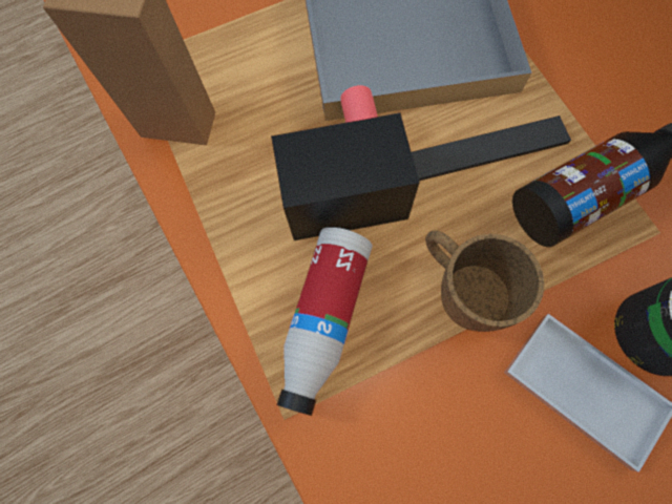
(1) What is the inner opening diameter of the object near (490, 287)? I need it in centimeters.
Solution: 6.7 centimeters
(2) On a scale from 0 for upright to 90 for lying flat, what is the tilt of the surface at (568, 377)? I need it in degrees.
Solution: 90 degrees
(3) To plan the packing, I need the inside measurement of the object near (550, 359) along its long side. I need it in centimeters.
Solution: 11.7 centimeters
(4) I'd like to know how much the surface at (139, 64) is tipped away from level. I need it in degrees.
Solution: 90 degrees
